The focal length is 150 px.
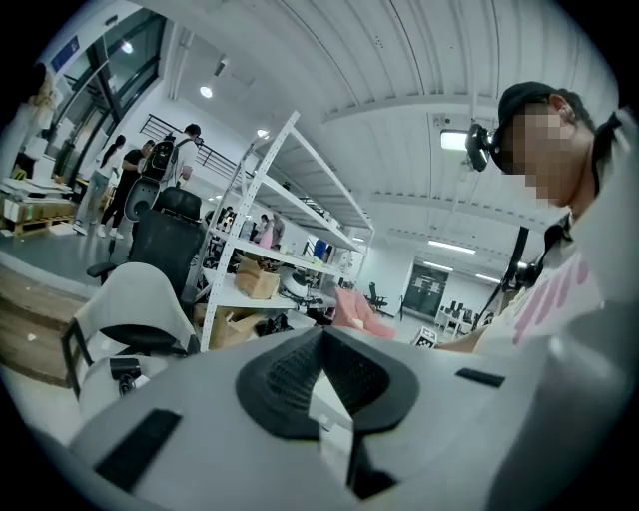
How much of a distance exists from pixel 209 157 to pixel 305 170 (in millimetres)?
5754

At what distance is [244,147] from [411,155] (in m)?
6.30

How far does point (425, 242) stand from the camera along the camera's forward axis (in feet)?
12.40

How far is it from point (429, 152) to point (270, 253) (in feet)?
7.31

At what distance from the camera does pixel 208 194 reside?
191.99 inches

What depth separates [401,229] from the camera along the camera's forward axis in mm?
4106

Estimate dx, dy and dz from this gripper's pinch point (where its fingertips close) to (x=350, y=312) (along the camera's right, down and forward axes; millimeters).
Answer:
(349, 637, 1538)

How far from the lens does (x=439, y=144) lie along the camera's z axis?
1.26 metres

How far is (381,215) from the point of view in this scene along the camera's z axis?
3.77 metres

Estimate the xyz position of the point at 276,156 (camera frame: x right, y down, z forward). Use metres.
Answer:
(-0.402, -0.890, 1.197)

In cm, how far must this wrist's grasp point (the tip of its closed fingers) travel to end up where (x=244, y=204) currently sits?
82.2

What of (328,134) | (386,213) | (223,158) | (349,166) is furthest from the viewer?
(223,158)

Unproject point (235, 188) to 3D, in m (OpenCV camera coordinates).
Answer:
(-0.721, -0.557, 1.113)

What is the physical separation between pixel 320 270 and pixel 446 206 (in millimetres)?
2519

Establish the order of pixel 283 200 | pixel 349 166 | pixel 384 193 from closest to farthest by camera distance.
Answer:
pixel 283 200, pixel 349 166, pixel 384 193

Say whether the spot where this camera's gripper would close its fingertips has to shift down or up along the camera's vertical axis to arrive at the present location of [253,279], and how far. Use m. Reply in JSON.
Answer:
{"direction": "down", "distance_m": 0.125}

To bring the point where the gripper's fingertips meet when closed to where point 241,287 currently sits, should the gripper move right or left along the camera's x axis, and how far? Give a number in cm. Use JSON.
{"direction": "left", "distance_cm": 57.4}

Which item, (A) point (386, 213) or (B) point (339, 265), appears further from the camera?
(A) point (386, 213)

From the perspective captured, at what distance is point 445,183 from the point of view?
1787mm

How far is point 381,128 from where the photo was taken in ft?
4.72

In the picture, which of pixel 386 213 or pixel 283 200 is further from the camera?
pixel 386 213

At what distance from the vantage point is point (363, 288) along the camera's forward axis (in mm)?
5443

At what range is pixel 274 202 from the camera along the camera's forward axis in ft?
4.07

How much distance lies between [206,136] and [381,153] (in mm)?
6130

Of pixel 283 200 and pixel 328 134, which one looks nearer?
pixel 283 200

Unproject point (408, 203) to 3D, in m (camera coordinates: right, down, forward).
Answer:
(1.676, -0.955, 2.512)

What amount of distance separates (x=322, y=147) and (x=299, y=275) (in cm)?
185.8
